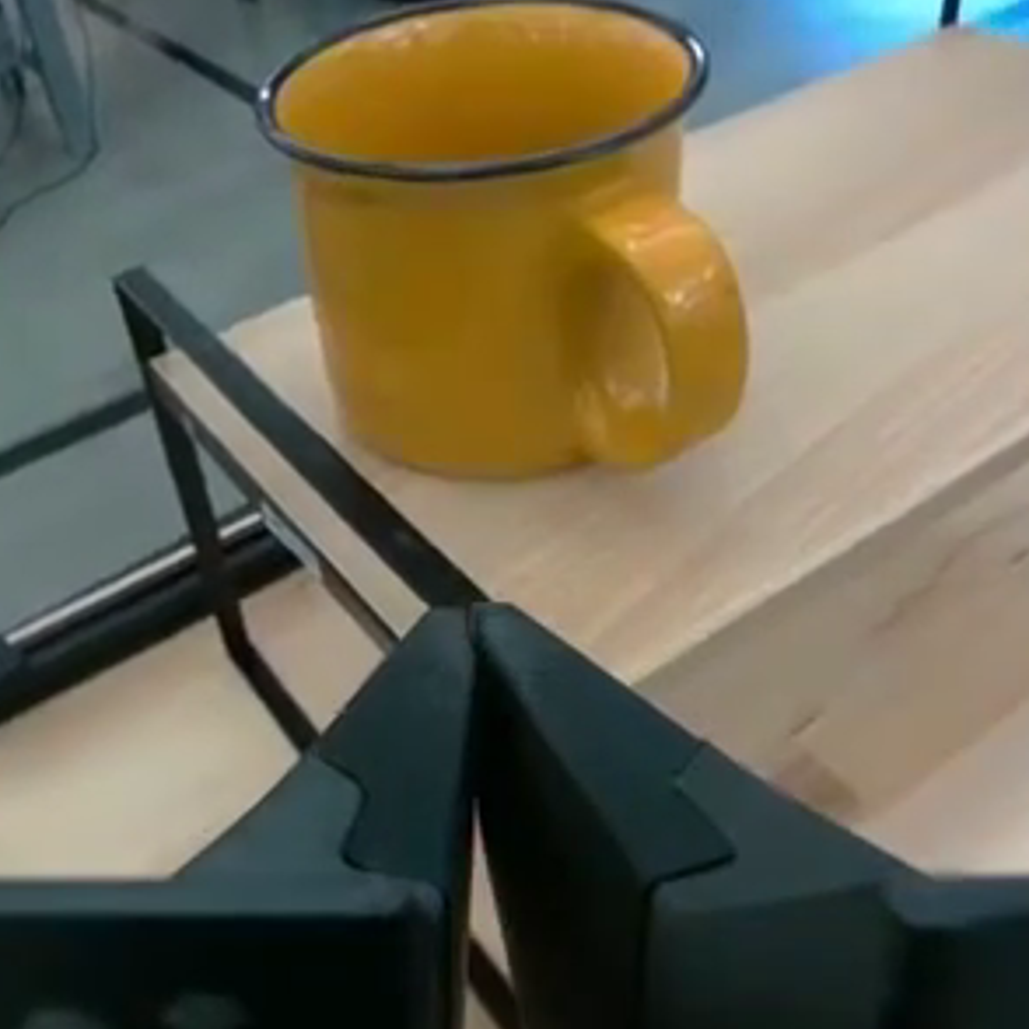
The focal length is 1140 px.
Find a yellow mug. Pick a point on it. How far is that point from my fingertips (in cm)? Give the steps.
Where the fingertips would meet: pixel (463, 657), depth ~ 11.0 cm
Yellow mug: pixel (523, 278), depth ~ 26.1 cm
Forward = object depth - fingertip depth = 26.1 - 11.0 = 15.1 cm
Right of the fingertips ~ 2.8 cm
Down from the fingertips ~ -6.1 cm
Distance = sqrt(forward**2 + right**2 + down**2) = sqrt(15.1**2 + 2.8**2 + (-6.1)**2) = 16.5 cm
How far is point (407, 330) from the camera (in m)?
0.277
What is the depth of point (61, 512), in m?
1.888
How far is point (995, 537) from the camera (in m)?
0.467
